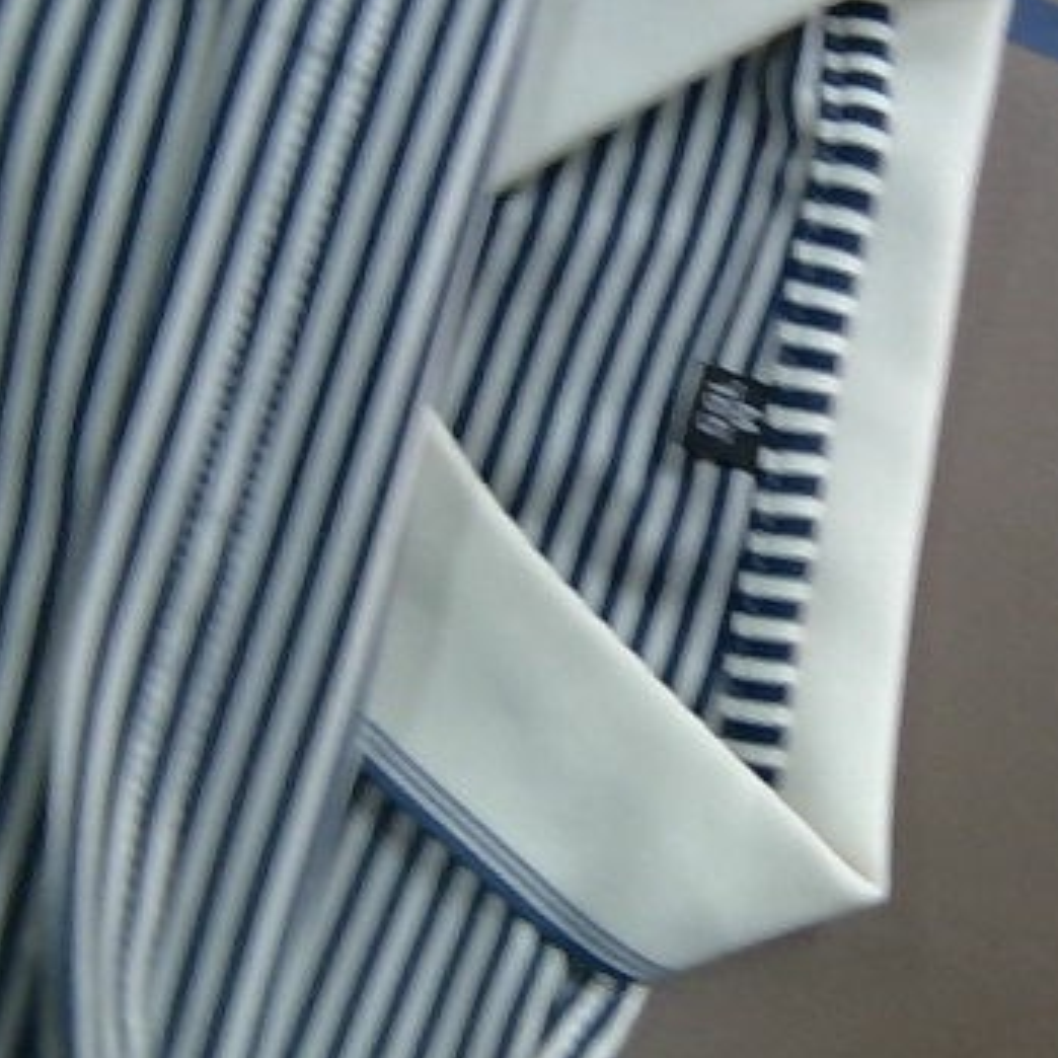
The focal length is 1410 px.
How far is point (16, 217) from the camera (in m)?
0.20
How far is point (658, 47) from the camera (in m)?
0.22
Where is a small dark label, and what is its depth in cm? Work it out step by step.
Position in the image: (731, 402)
Edges: (717, 460), (738, 374)
Apparent span = sqrt((738 - 717)^2 + (460 - 374)^2) = 89 px
True span: about 1.4 cm
Depth = focal length * true span / apparent span = 1410 * 1.4 / 89 = 22.2 cm
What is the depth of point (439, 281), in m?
0.21
